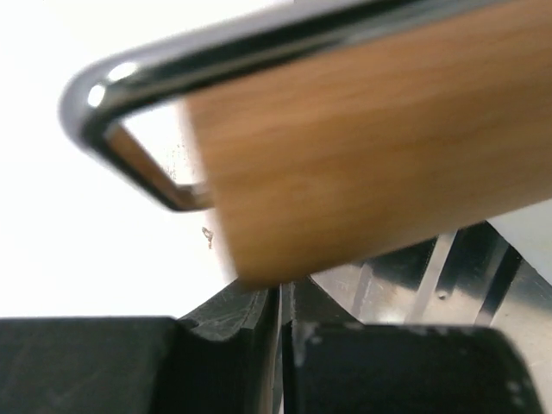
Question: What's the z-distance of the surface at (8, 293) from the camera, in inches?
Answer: I'd estimate 12.9 in.

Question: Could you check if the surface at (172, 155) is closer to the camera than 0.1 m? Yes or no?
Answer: No

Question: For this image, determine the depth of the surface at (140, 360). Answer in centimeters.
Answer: Looks like 3.2 cm.

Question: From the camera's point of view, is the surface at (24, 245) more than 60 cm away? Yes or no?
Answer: No

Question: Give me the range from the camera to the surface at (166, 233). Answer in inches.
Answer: 7.8 in, roughly.

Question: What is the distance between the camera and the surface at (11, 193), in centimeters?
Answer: It's about 26.8 cm away.

